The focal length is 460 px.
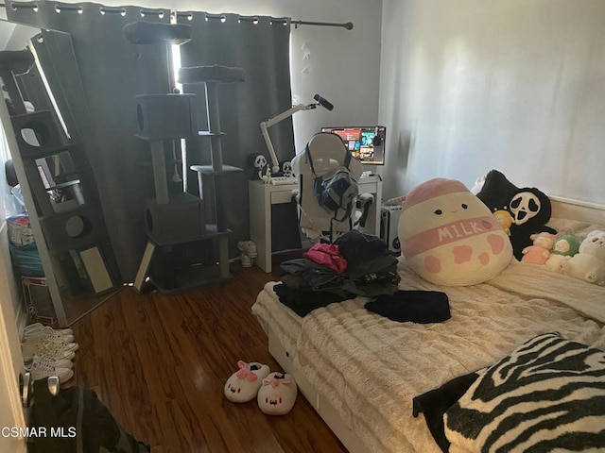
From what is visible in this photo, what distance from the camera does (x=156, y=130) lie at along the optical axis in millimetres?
2809

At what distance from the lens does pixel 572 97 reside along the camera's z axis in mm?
2490

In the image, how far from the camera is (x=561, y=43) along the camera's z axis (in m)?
2.51

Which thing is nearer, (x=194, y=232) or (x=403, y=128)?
(x=194, y=232)

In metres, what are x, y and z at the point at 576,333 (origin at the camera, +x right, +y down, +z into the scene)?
(1.00, 0.39, 1.66)

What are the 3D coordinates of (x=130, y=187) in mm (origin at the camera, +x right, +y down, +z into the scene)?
(-1211, -277, 3223)

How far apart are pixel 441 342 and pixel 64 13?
2.92 m

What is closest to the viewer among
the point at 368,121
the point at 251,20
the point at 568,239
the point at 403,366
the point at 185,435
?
the point at 403,366

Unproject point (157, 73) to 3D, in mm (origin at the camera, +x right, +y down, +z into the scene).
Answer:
(-988, -1045, 3107)

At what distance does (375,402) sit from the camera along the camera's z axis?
141 cm

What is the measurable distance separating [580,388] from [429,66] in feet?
9.44

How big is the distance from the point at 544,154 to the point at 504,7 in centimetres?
96

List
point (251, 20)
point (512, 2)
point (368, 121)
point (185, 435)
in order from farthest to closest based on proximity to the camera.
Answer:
point (368, 121) > point (251, 20) > point (512, 2) > point (185, 435)

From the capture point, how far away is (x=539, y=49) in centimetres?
263

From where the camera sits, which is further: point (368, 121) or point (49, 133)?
point (368, 121)

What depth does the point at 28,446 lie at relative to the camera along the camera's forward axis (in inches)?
36.7

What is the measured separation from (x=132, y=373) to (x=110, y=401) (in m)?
0.22

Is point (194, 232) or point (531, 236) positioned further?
point (194, 232)

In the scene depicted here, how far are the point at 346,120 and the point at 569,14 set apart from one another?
1904mm

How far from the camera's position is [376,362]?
1.51 meters

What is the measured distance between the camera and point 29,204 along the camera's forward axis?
7.99ft

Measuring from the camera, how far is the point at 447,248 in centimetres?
212

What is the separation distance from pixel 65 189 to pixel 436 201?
2197 mm
